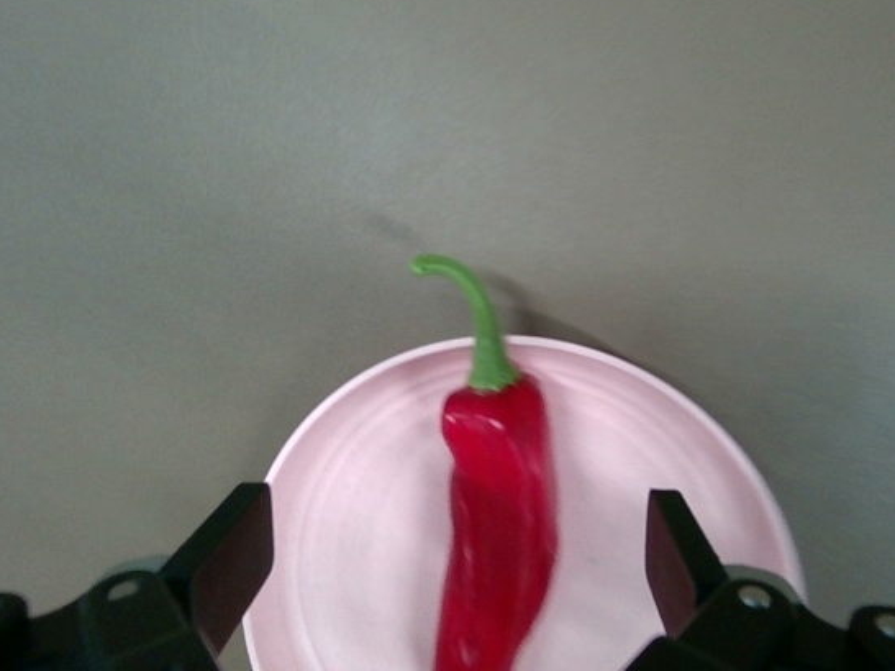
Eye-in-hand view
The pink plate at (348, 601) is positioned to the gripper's left.
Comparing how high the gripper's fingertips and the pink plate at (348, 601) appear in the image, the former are higher.
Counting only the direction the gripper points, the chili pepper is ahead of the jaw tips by 1.8 inches.
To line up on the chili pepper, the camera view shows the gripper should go up.
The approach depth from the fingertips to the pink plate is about 3.1 inches.
